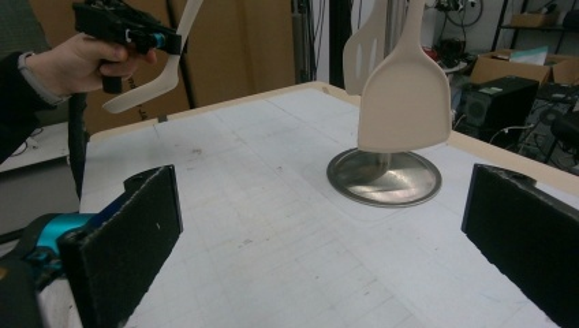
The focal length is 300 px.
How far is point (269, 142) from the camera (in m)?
0.51
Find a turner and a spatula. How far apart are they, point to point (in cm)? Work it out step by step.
Turner: at (163, 84), depth ≈ 37.0 cm
Spatula: at (404, 105), depth ≈ 30.2 cm
Difference in the image plane ≈ 27.9 cm
Depth difference = 37.0 - 30.2 = 6.8 cm
Total distance = sqrt(difference in the image plane^2 + depth difference^2) = sqrt(27.9^2 + 6.8^2) = 28.7 cm
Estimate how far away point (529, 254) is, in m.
0.07
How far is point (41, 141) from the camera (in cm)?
200.3
